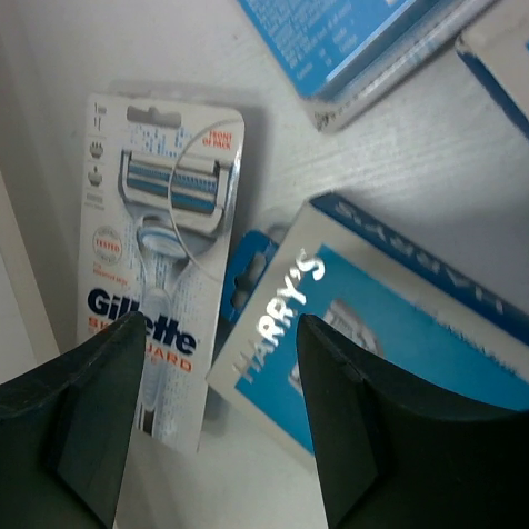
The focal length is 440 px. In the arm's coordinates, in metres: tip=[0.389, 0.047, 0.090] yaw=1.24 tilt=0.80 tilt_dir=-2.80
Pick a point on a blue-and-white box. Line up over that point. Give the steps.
Blue-and-white box: pixel (520, 48)
Spot straight below the gripper: (278, 277)
Gap right in the picture ≈ 0.076 m
Gap up in the picture ≈ 0.086 m
Picture right, in the arm's axes = (cos(yaw), sin(yaw)) = (cos(1.24), sin(1.24)) = (0.325, 0.946)
Picture up, in the arm's axes = (-sin(yaw), cos(yaw)) = (-0.946, 0.325)
Move = gap right × picture right + gap up × picture up = 0.076 × (0.325, 0.946) + 0.086 × (-0.946, 0.325) = (-0.057, 0.100) m
New position = tip + move = (0.389, 0.047) + (-0.057, 0.100) = (0.332, 0.147) m
Length of the move = √((-0.057)² + 0.100²) = 0.115 m
Lined up before moving (within 0.02 m)? 0.115 ≥ 0.02, so no
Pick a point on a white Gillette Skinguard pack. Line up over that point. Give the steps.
White Gillette Skinguard pack: pixel (155, 226)
Spot straight below the gripper: (278, 277)
Gap right in the picture ≈ -0.080 m
Gap up in the picture ≈ 0.013 m
Picture right, in the arm's axes = (cos(yaw), sin(yaw)) = (cos(1.24), sin(1.24)) = (0.325, 0.946)
Picture up, in the arm's axes = (-sin(yaw), cos(yaw)) = (-0.946, 0.325)
Move = gap right × picture right + gap up × picture up = -0.080 × (0.325, 0.946) + 0.013 × (-0.946, 0.325) = (-0.038, -0.071) m
New position = tip + move = (0.389, 0.047) + (-0.038, -0.071) = (0.351, -0.024) m
Length of the move = √((-0.038)² + (-0.071)²) = 0.081 m
Lined up before moving (within 0.02 m)? 0.081 ≥ 0.02, so no
